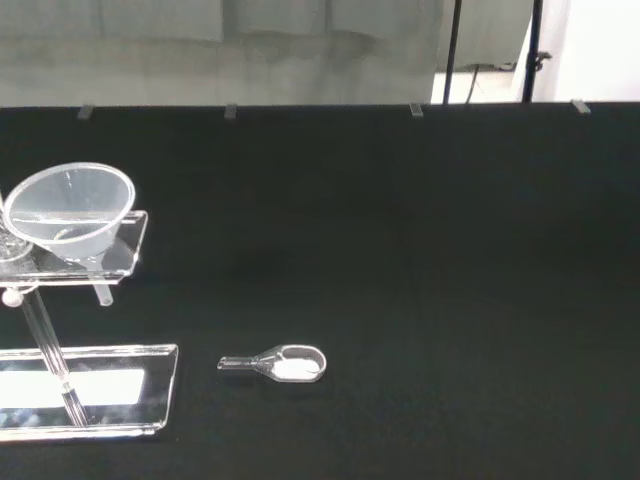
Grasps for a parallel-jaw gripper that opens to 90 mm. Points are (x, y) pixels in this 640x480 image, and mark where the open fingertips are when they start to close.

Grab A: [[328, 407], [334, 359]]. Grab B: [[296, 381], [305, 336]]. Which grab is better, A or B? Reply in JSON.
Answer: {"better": "B", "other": "slips"}

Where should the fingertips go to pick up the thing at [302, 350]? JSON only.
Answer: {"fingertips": [[291, 373], [297, 343]]}

